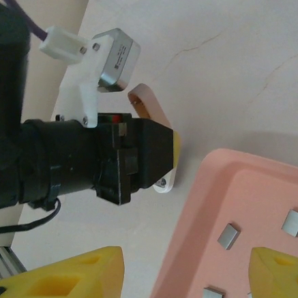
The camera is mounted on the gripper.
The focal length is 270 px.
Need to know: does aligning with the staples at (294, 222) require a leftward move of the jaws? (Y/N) N
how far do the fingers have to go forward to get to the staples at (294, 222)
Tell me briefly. 9.4 centimeters more.
